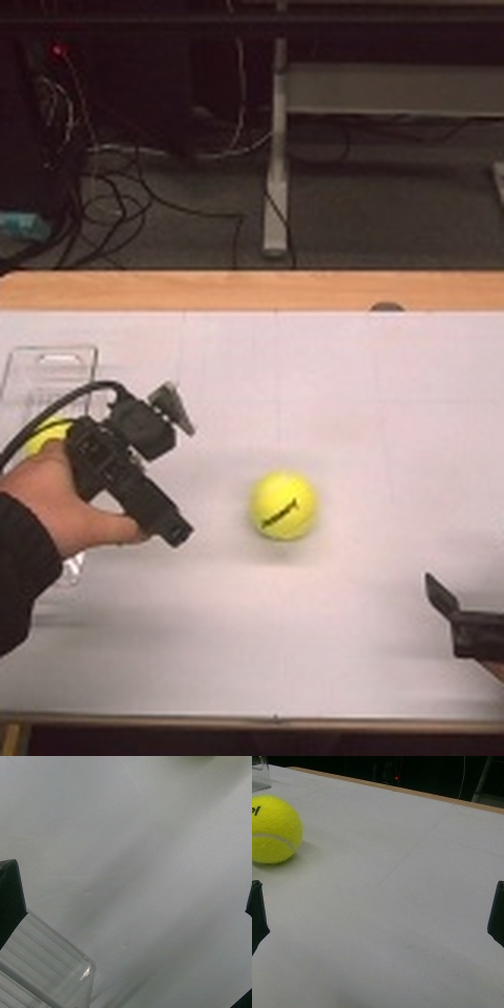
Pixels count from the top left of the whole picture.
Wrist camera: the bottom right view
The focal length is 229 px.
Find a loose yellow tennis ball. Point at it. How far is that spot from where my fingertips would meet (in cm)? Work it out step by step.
Where the fingertips would meet: pixel (375, 895), depth ~ 11.2 cm
Loose yellow tennis ball: pixel (266, 829), depth ~ 19.9 cm
Forward = object depth - fingertip depth = 19.9 - 11.2 = 8.7 cm
Right of the fingertips ~ -8.9 cm
Down from the fingertips ~ -5.2 cm
Total distance = sqrt(forward**2 + right**2 + down**2) = sqrt(8.7**2 + (-8.9)**2 + (-5.2)**2) = 13.5 cm
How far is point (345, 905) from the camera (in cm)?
19.3
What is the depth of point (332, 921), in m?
0.18
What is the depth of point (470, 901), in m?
0.20
